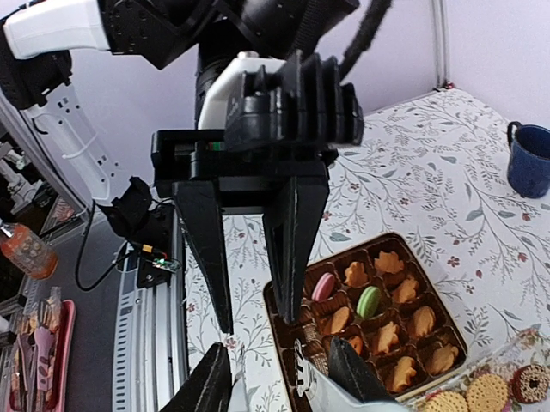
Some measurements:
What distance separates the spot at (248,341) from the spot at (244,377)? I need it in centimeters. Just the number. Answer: 4.9
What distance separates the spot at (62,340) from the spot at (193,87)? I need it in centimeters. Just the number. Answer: 58.2
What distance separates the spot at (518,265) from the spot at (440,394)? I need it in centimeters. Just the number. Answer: 20.1
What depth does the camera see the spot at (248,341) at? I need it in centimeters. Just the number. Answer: 34.9
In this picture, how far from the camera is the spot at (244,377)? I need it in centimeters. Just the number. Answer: 31.4
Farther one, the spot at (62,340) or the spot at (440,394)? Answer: spot at (62,340)
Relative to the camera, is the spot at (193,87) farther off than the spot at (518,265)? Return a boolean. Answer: true
